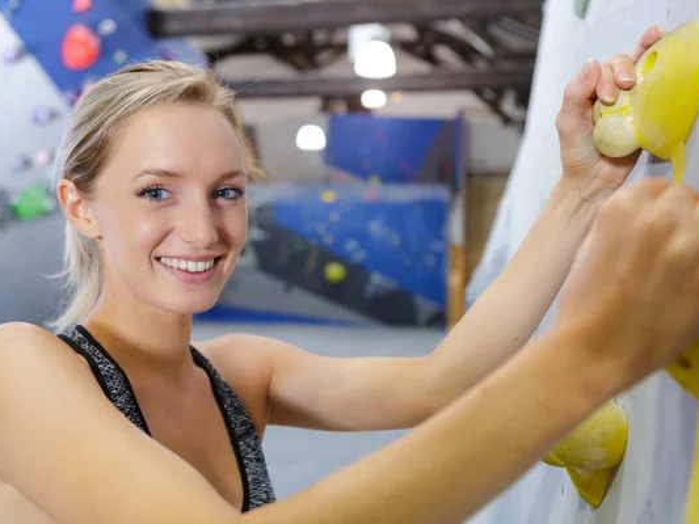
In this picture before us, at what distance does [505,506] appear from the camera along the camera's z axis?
4.56ft

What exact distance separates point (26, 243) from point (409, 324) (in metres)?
4.06

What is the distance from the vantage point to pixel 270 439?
10.9ft

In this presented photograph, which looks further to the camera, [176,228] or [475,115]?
[475,115]

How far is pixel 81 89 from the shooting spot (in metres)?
4.04

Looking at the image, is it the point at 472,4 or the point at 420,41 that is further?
the point at 420,41

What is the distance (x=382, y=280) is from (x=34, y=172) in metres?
3.91

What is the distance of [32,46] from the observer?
13.0 ft

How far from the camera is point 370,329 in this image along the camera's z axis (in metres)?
7.23

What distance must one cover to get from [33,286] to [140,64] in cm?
338

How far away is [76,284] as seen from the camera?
1198 mm

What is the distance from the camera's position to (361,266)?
24.3 ft

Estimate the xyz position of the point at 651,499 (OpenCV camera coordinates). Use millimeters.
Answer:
(275, 217, 714)

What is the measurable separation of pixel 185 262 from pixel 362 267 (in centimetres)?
650

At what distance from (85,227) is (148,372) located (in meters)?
0.20

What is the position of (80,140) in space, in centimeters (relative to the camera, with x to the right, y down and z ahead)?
(-33, -15, 99)

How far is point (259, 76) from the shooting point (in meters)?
8.76

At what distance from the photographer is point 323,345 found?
229 inches

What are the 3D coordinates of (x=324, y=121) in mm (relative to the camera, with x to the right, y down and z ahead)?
(-238, -1348, 7542)

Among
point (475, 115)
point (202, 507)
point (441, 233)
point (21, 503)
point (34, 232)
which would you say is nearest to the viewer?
point (202, 507)

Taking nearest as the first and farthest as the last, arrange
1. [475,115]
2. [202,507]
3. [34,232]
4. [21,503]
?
[202,507]
[21,503]
[34,232]
[475,115]

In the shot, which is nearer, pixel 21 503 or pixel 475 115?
pixel 21 503

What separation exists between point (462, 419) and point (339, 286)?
6940 millimetres
